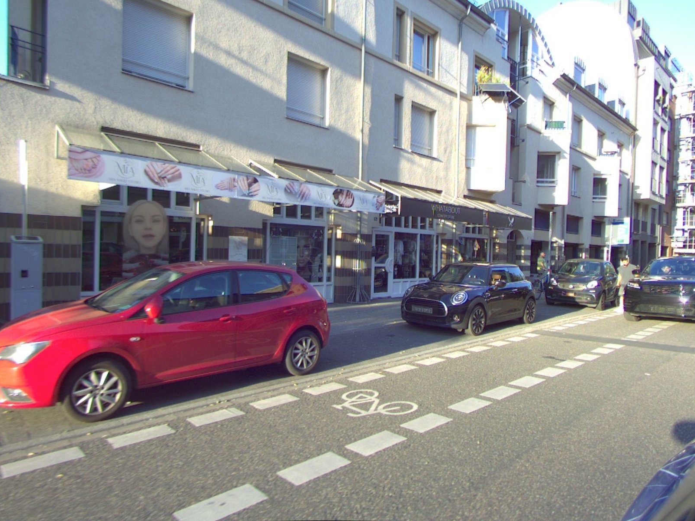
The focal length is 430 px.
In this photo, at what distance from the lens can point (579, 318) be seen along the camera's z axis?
37.6 ft

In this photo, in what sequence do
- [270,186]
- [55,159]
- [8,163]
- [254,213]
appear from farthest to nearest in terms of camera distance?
[254,213] > [270,186] > [55,159] > [8,163]

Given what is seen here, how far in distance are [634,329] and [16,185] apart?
12.5 metres

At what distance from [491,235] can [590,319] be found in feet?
26.9

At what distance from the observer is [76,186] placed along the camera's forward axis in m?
7.83

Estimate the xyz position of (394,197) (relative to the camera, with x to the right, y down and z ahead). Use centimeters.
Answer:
(154, -203, 1442)

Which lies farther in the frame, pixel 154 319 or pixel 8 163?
pixel 8 163

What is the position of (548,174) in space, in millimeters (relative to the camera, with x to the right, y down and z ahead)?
(10492, -4349, 23081)

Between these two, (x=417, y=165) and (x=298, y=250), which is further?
(x=417, y=165)

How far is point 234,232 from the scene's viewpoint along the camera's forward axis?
1009 centimetres

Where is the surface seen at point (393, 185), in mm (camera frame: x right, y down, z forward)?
(1443, -2304, 13734)

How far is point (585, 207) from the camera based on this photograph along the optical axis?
2577 centimetres

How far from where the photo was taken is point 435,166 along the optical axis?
1551 centimetres

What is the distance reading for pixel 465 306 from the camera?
8556 millimetres

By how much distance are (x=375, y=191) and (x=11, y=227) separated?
7894 mm

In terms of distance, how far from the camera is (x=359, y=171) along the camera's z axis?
12876 mm

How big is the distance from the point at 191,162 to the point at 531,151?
1681 cm

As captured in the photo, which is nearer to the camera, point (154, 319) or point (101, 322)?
point (101, 322)

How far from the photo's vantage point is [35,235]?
7.04 meters

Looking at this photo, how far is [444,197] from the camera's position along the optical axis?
53.5 feet

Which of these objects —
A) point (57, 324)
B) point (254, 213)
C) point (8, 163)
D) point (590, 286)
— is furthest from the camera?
point (590, 286)

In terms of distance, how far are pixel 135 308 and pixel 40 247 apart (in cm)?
404

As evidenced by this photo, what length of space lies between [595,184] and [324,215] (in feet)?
81.3
